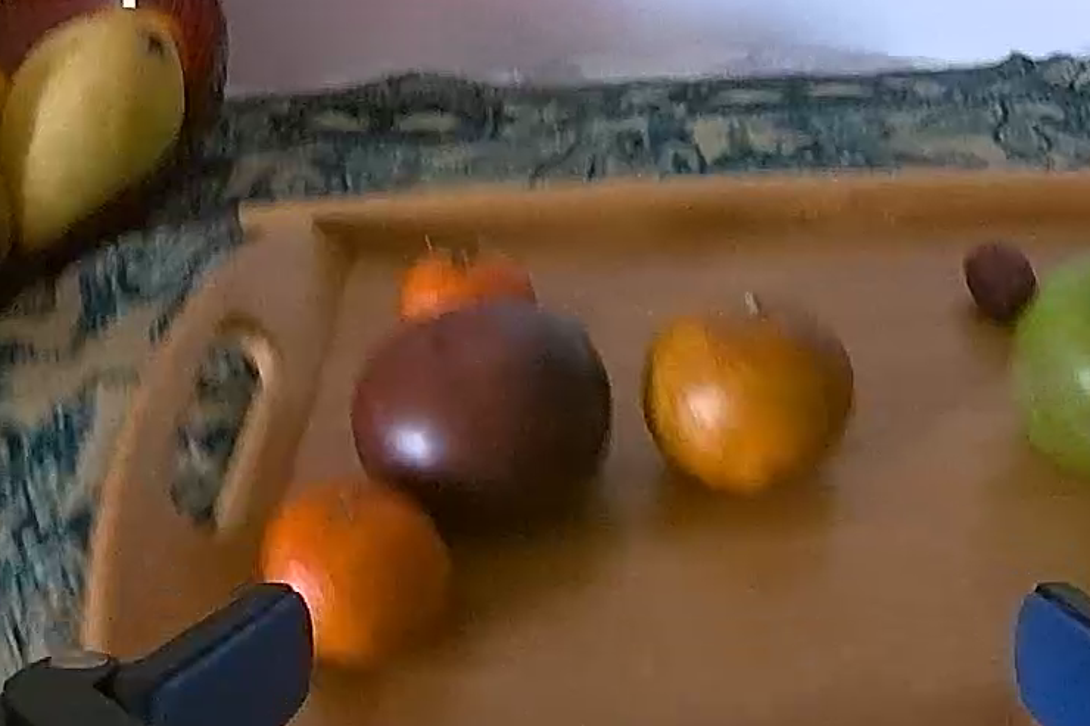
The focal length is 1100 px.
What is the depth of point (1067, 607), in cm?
12.1
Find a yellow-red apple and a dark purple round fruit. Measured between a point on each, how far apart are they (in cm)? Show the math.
Yellow-red apple: at (747, 395), depth: about 26.2 cm
Dark purple round fruit: at (482, 414), depth: about 25.4 cm
Difference across the image: about 6.3 cm
Depth difference = 26.2 - 25.4 = 0.8 cm
Distance = sqrt(difference across the image^2 + depth difference^2) = sqrt(6.3^2 + 0.8^2) = 6.4 cm
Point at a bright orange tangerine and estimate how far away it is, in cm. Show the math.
Pixel: (361, 569)
Opposite edges: (306, 489), (413, 650)
Size in the image = sqrt((413 - 306)^2 + (650 - 489)^2) = 193 px
Actual size: about 4.3 cm
Depth = focal length * actual size / size in the image = 1100 * 4.3 / 193 = 24.5 cm
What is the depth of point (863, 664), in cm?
23.9
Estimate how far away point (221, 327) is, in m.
0.313
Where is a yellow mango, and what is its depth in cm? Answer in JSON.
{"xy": [92, 127], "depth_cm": 39.3}
